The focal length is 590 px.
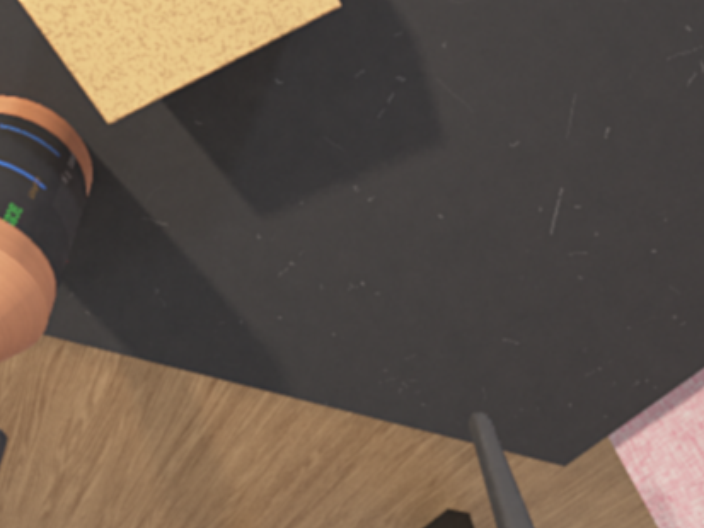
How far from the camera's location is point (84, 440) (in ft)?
6.148

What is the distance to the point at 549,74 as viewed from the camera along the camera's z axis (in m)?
0.279

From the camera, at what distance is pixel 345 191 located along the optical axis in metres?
0.299

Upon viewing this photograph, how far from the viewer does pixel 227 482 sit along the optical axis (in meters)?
2.156

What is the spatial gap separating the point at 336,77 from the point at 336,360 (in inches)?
7.19

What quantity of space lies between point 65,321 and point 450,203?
0.223m

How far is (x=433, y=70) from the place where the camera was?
0.269 metres

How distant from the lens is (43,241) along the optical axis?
20.1 centimetres

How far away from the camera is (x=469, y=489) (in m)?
2.419

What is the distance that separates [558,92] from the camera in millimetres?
286

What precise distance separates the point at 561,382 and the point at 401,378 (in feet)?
0.377

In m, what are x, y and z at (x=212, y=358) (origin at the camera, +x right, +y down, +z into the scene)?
(-0.088, 0.059, 0.360)

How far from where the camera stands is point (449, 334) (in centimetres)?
37.8

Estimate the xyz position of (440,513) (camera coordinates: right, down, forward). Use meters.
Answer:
(0.379, 1.073, 2.522)

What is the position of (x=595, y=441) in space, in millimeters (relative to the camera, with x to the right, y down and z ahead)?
(191, 142, 484)
